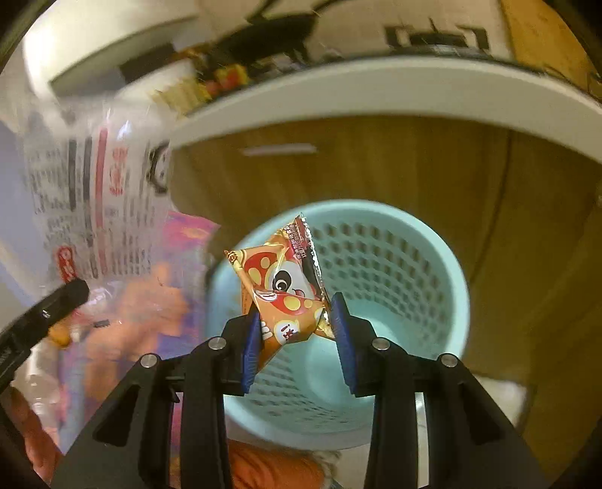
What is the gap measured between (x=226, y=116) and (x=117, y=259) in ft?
0.94

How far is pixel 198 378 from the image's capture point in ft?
0.19

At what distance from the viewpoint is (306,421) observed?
0.558 ft

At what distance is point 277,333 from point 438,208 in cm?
24.7

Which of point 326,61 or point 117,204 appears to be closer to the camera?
point 117,204

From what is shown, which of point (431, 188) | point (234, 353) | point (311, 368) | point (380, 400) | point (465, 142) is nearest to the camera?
point (380, 400)

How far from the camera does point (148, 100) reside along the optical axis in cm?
61.8

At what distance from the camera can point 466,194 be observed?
0.684ft

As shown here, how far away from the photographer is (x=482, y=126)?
144mm

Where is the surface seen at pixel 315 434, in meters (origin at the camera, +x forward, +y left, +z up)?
(0.126, -0.011, -0.137)

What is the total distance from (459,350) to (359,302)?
0.27m

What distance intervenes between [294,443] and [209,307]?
6.61 inches

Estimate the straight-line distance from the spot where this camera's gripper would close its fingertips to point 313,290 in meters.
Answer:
0.02

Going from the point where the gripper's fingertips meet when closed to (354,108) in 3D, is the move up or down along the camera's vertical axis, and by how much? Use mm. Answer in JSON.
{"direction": "up", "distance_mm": 174}

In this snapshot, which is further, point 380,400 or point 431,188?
point 431,188

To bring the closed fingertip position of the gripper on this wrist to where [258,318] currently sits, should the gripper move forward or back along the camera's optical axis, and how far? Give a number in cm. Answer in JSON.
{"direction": "back", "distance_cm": 3.2}

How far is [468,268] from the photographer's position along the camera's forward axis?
0.28 m

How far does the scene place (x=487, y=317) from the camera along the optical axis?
31.0 cm

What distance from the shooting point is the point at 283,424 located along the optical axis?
0.14 metres

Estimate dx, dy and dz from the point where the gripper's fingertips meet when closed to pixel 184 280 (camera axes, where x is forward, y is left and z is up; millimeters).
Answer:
(81, 117, 1)

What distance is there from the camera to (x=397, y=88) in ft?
0.52

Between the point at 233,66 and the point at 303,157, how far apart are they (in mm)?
823

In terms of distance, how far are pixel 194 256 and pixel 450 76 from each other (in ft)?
1.01

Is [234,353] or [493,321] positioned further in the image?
[493,321]

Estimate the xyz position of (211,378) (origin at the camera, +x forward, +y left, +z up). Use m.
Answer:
(0.058, 0.027, -0.041)

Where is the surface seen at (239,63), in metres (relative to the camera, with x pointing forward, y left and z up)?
(0.474, 0.167, 0.495)

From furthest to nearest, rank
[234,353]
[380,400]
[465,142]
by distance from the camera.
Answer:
1. [465,142]
2. [234,353]
3. [380,400]
